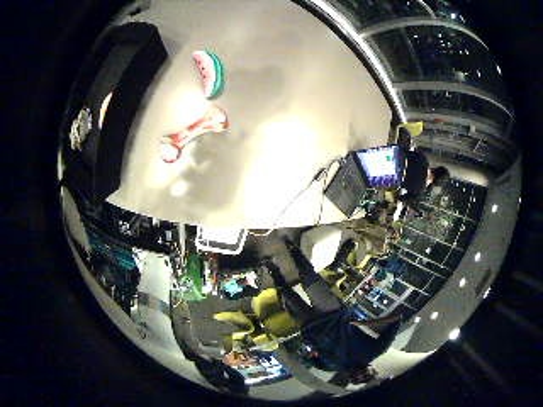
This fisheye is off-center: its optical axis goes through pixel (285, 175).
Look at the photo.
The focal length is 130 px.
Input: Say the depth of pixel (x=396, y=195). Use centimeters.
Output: It's about 215.9cm away.
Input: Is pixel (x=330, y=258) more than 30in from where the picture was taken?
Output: Yep.
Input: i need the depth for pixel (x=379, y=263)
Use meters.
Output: Maybe 3.053m.
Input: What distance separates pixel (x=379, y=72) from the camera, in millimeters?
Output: 1340mm.
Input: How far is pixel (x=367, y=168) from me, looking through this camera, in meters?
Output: Roughly 0.622m from the viewpoint.
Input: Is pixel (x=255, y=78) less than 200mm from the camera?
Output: Nope.
